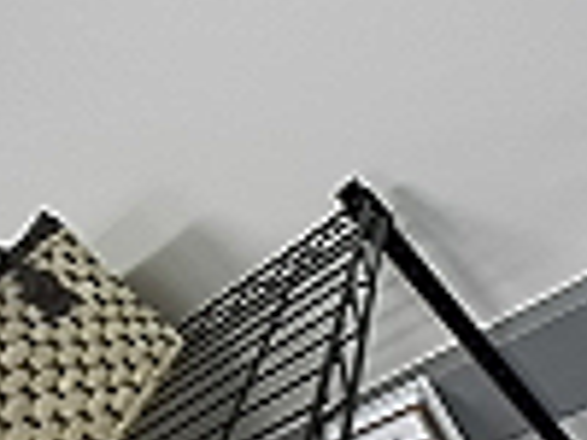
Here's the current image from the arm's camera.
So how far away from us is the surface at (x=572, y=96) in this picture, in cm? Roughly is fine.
42
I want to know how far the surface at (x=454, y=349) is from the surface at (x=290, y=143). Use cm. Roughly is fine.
29
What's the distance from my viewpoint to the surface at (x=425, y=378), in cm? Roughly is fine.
54
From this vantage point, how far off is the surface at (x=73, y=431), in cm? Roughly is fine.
42
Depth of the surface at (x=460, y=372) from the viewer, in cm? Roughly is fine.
53
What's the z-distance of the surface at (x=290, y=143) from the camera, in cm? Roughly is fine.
52
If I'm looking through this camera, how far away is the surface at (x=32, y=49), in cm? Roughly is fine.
56
